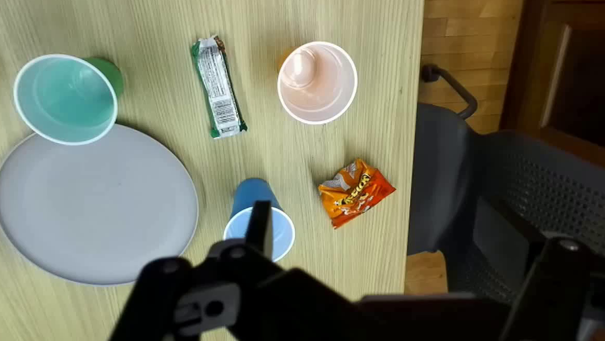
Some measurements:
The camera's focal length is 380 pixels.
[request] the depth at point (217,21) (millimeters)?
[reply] Along the camera's viewing axis, point (217,21) is 496 mm out.
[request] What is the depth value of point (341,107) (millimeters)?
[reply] Seen from the camera, point (341,107) lies at a depth of 450 mm.
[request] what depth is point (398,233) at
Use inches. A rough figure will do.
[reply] Point (398,233) is at a depth of 28 in.
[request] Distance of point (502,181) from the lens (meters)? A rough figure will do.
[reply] The distance from the camera to point (502,181) is 0.86 m.
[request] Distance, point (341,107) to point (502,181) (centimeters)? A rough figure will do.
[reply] Point (341,107) and point (502,181) sit about 58 cm from each other.
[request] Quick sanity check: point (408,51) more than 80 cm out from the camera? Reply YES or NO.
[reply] NO.
